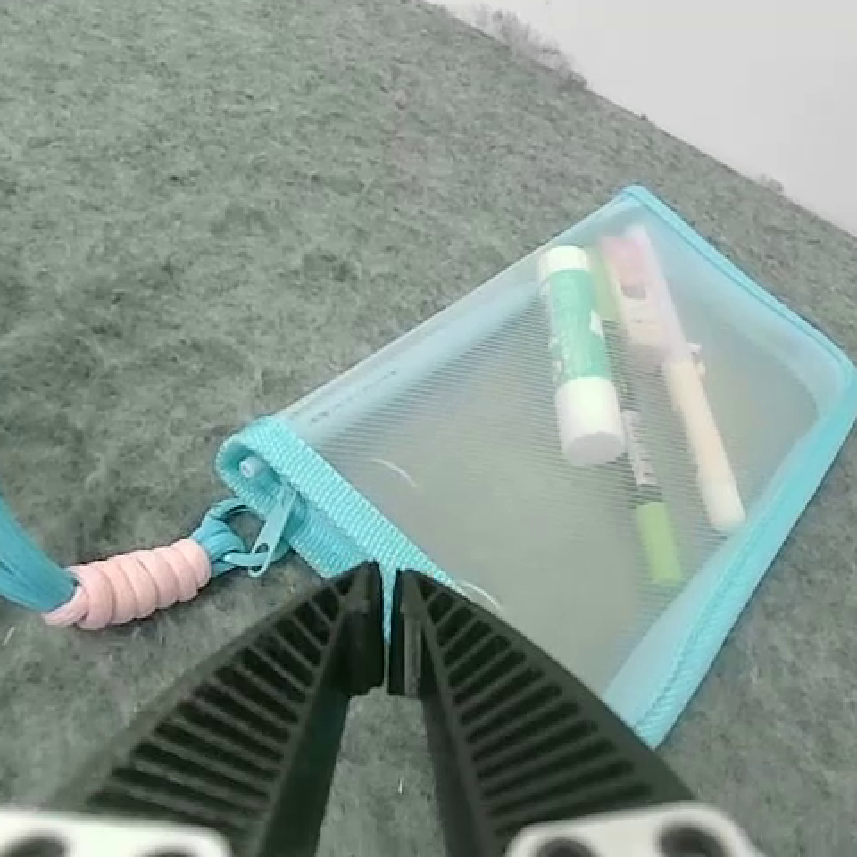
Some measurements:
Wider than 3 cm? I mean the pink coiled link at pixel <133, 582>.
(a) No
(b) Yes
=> a
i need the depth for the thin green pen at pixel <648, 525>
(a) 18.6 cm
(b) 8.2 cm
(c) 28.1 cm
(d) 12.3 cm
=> c
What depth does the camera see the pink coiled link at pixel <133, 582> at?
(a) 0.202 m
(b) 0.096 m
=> a
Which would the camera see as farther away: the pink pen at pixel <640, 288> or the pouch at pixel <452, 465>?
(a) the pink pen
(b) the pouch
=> a
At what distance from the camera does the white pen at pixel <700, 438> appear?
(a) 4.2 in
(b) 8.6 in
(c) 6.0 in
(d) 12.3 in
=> d
